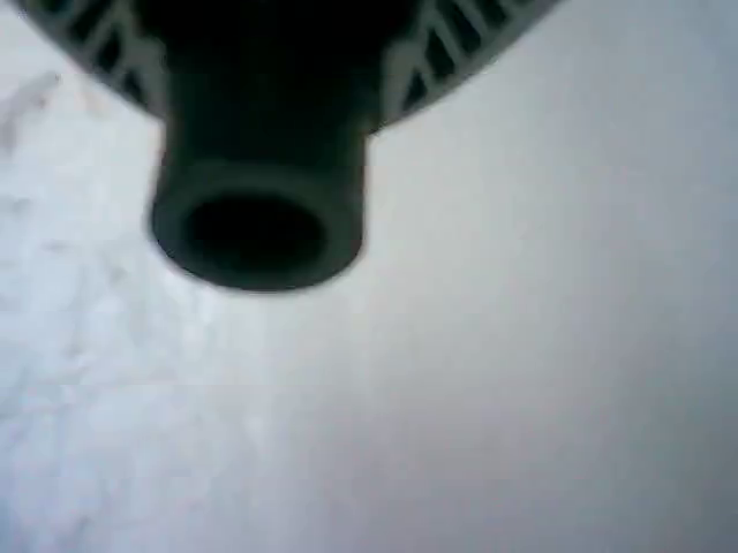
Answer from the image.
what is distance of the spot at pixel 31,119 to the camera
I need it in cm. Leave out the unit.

19.1

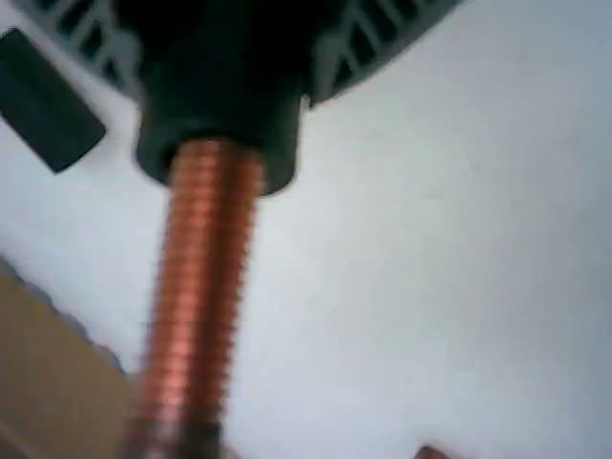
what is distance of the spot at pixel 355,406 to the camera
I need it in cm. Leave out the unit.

23.5

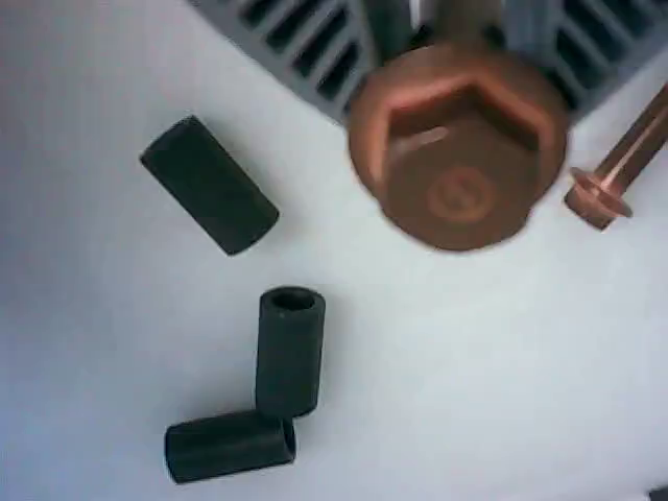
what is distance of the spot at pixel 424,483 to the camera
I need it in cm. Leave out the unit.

22.8

